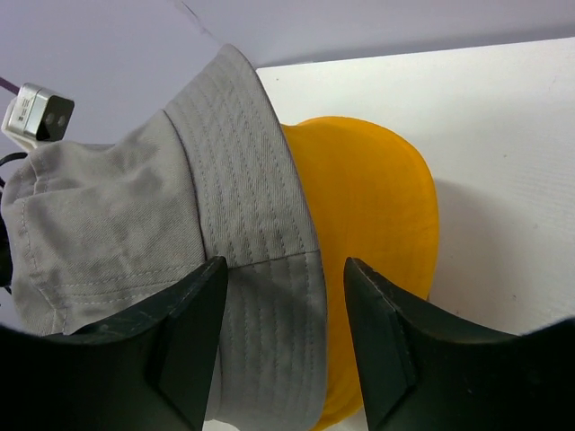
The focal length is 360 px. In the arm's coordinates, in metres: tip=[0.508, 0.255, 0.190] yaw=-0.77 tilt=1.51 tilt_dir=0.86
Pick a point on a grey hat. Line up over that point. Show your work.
Grey hat: pixel (109, 222)
Where the gripper would land: (278, 258)
Error right in the picture: about -0.052 m
Error up in the picture: about 0.016 m
Picture right, in the arm's axes = (cos(yaw), sin(yaw)) = (cos(-0.77), sin(-0.77)) = (0.718, -0.696)
Picture up, in the arm's axes = (-sin(yaw), cos(yaw)) = (0.696, 0.718)
Move = error right * picture right + error up * picture up = -0.052 * (0.718, -0.696) + 0.016 * (0.696, 0.718) = (-0.026, 0.048) m
Goal = tip + move = (0.508, 0.255) + (-0.026, 0.048) = (0.482, 0.303) m
Length of the move = sqrt((-0.026)^2 + 0.048^2) = 0.055 m
Lined up before moving (within 0.02 m)? 0.055 >= 0.02, so no
